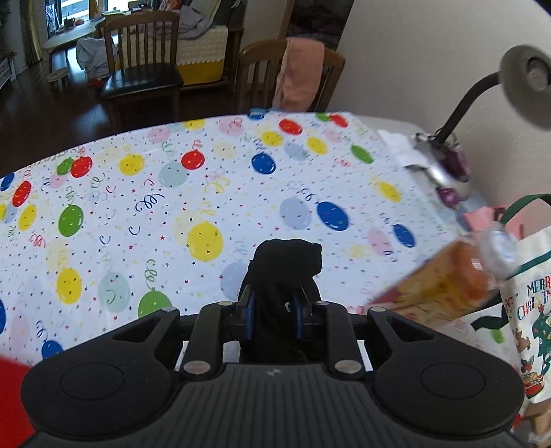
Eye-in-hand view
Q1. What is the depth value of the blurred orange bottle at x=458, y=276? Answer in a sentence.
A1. The estimated depth of the blurred orange bottle at x=458, y=276 from the camera is 16.1 cm.

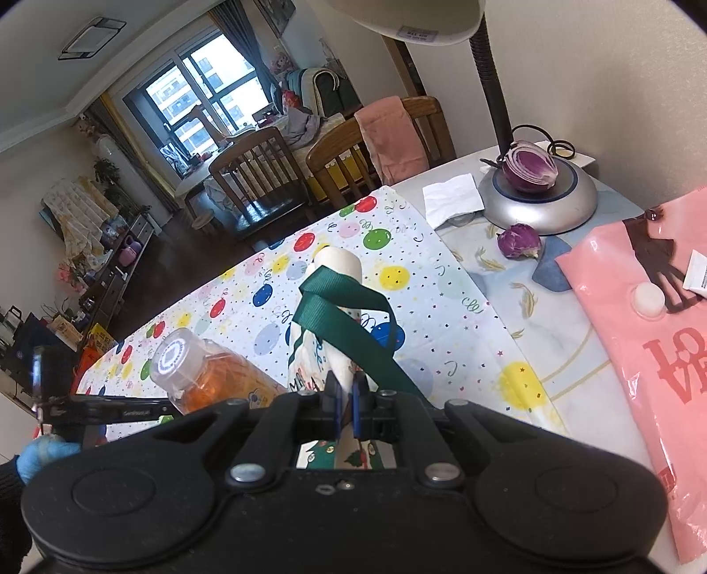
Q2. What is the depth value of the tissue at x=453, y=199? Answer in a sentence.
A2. The estimated depth of the tissue at x=453, y=199 from the camera is 41.6 cm.

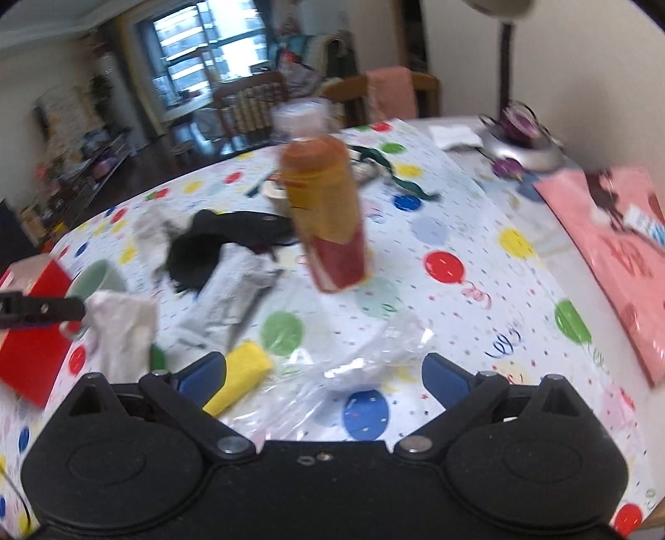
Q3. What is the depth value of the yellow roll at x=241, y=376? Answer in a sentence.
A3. The estimated depth of the yellow roll at x=241, y=376 from the camera is 25.4 cm.

